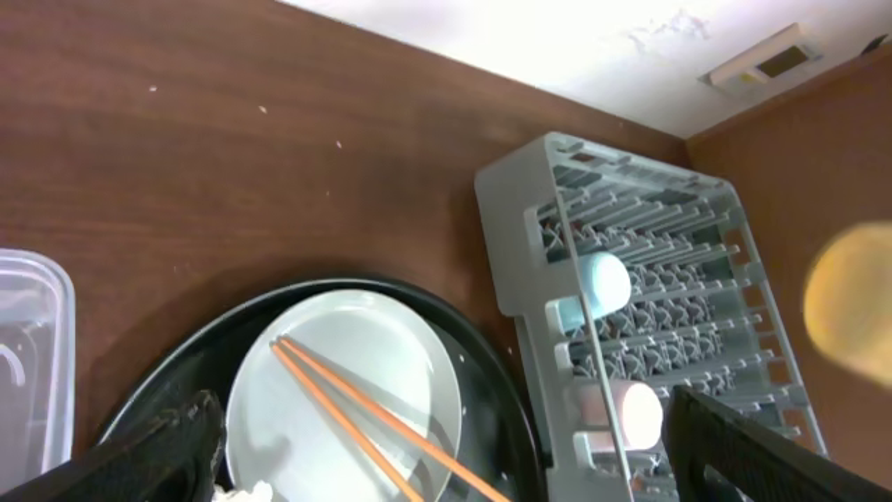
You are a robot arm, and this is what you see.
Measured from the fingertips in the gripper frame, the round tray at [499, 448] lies 50 millimeters right, 281 millimeters down and 230 millimeters forward.
